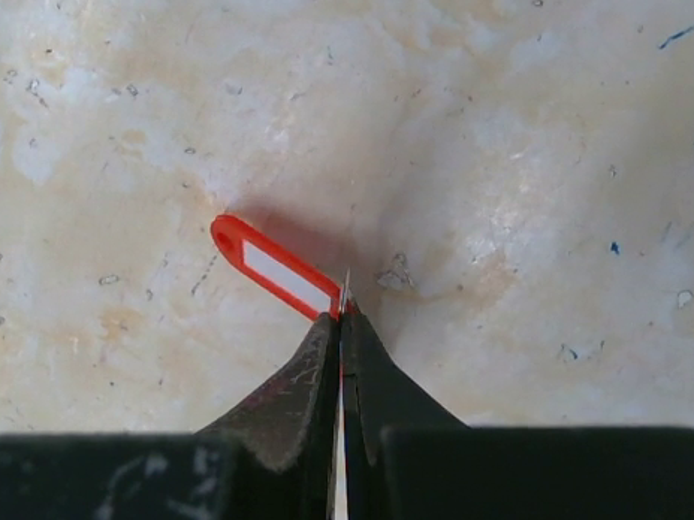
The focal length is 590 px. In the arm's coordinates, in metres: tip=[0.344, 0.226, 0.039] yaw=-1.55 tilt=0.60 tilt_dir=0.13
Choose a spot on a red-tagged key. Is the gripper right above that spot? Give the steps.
Red-tagged key: pixel (286, 275)
Where the gripper would land: (352, 288)
Gap right in the image: about -0.018 m
Gap up in the image: about 0.005 m
Image right, in the arm's axes = (cos(yaw), sin(yaw)) = (cos(-1.55), sin(-1.55)) = (0.021, -1.000)
Image up, in the arm's axes = (-sin(yaw), cos(yaw)) = (1.000, 0.021)
Move = gap right * image right + gap up * image up = -0.018 * (0.021, -1.000) + 0.005 * (1.000, 0.021) = (0.005, 0.018) m
New position = tip + move = (0.344, 0.226) + (0.005, 0.018) = (0.349, 0.244) m
Length of the move = sqrt(0.005^2 + 0.018^2) = 0.019 m
Lined up (within 0.02 m)? 0.019 < 0.02, so yes
